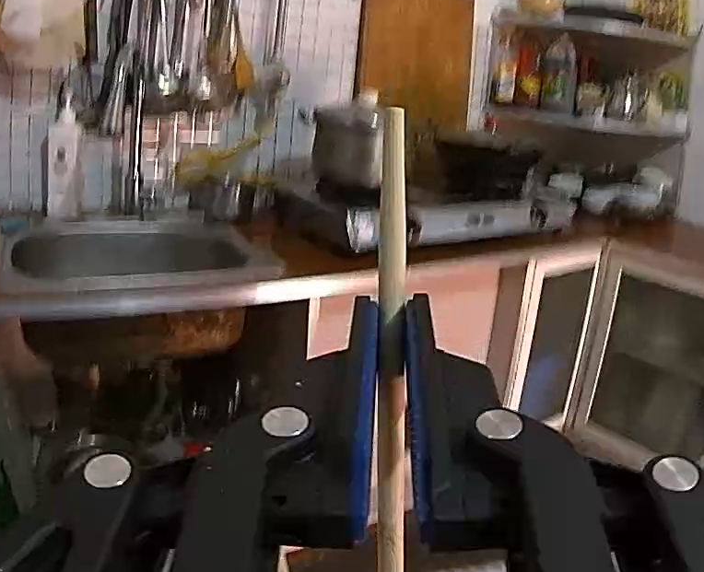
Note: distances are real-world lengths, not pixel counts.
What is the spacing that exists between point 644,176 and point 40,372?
1.982 m

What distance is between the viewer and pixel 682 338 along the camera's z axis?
53.26 inches

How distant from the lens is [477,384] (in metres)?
0.098

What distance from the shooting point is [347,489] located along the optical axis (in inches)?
3.04

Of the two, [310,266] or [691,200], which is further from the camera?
[691,200]

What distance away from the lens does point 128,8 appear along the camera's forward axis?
1118 millimetres

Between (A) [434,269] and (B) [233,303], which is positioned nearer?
(B) [233,303]

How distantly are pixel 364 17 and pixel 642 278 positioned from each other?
3.547 ft

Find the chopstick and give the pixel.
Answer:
(390,508)

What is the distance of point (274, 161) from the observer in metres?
1.483

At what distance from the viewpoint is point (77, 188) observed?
47.99 inches

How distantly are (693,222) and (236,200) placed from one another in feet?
5.085

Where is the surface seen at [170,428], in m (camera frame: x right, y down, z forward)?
(-0.428, 0.352, 1.286)

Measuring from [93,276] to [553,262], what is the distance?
1059 mm

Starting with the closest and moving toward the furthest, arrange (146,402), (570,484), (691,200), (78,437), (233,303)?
(570,484)
(233,303)
(78,437)
(146,402)
(691,200)

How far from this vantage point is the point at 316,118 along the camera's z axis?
1.244 m

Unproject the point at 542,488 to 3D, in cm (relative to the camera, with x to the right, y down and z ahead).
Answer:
(2.5, 2.8, 7.0)

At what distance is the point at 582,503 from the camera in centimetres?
6.7
